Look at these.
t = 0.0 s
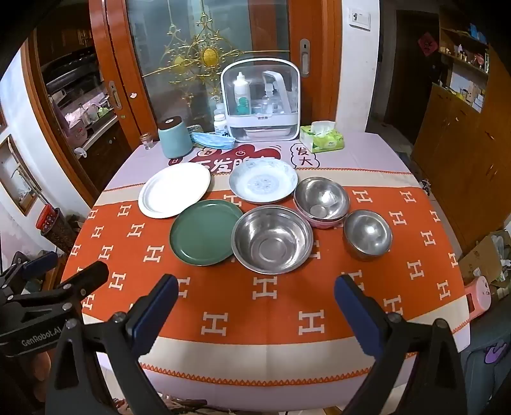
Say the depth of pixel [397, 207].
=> Pixel [397, 207] sits about 439 millimeters away.
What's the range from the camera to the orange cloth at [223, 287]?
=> Looks like 354 millimeters.
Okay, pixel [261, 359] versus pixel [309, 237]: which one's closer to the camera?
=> Pixel [261, 359] sits closer.
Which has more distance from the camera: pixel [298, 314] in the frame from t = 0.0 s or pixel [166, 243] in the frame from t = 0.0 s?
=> The farther one is pixel [166, 243] in the frame from t = 0.0 s.
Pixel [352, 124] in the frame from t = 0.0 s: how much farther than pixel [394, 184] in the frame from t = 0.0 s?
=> Just about 214 millimeters.
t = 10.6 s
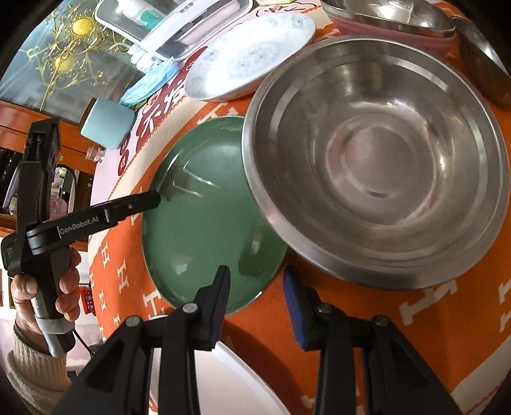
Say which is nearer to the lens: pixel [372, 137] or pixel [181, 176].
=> The nearer one is pixel [372, 137].
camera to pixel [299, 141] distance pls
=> The camera is 113 millimeters from pixel [299, 141].
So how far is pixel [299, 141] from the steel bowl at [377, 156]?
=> About 55 millimeters, straight-line.
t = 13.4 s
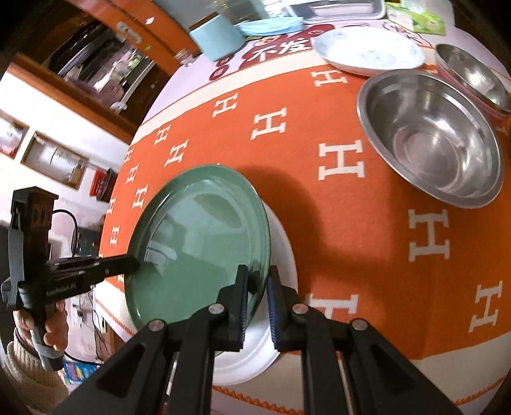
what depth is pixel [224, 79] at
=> 327 millimeters from the camera.
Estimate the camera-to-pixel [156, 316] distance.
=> Roughly 158 millimeters from the viewpoint.
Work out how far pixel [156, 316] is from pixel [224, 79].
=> Around 426 millimeters.
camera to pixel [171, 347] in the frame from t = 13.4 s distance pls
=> It's about 62 millimeters away.
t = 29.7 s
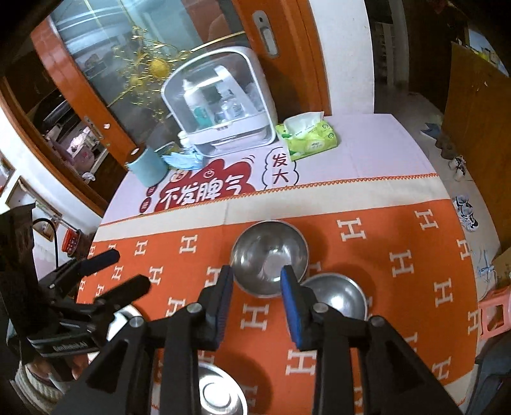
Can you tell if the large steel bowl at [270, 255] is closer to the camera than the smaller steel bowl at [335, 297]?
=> No.
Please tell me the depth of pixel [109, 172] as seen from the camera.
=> Looks like 1303 millimeters.
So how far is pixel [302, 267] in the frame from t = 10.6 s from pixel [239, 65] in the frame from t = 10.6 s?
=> Around 240 millimeters, point to point.
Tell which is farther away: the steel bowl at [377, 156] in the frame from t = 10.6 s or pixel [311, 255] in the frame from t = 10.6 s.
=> The farther one is the steel bowl at [377, 156] in the frame from t = 10.6 s.
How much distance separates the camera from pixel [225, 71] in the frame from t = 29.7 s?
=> Roughly 345 millimeters.
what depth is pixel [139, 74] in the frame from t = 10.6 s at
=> Roughly 399 millimeters.
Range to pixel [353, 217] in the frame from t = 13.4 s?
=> Depth: 154 millimeters.
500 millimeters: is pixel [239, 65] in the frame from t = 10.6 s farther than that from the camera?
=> No.
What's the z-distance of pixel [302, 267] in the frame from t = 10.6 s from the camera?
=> 124 millimeters, roughly.
